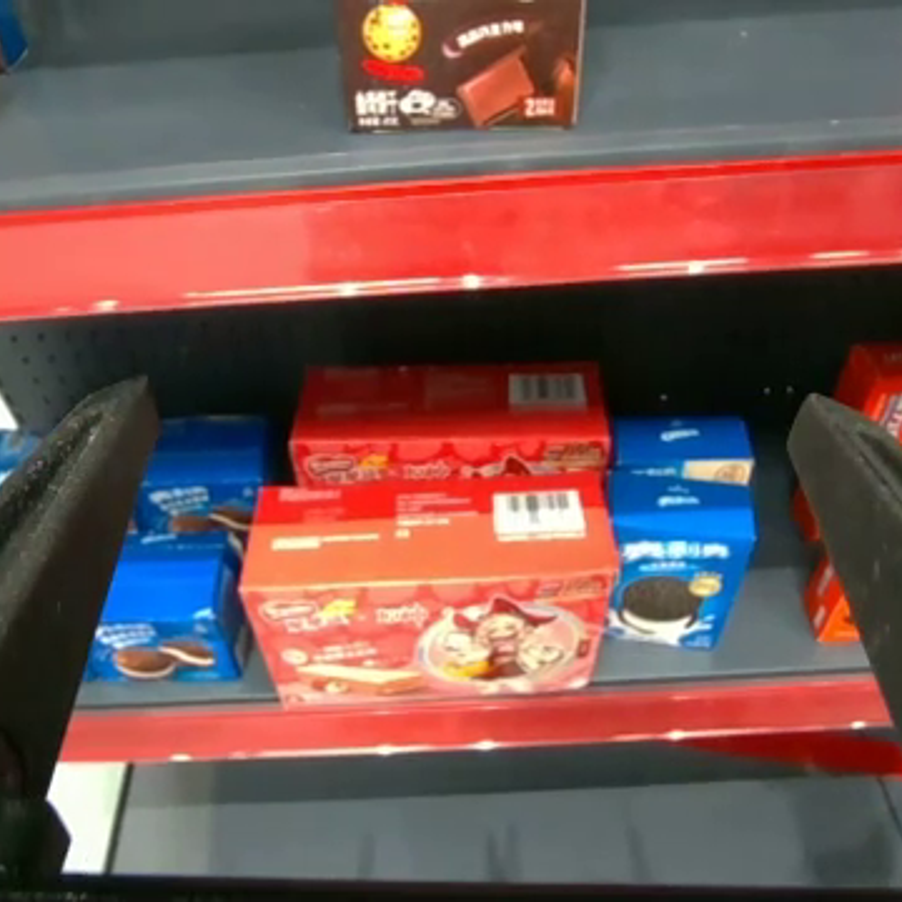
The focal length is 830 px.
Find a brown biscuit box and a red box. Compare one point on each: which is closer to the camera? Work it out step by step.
Brown biscuit box: pixel (454, 63), depth ≈ 30.0 cm
Red box: pixel (427, 587), depth ≈ 48.7 cm
Depths: 30.0 < 48.7
Answer: brown biscuit box
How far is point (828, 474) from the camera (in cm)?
11.6
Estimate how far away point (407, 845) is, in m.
0.890
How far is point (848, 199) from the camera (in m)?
0.296
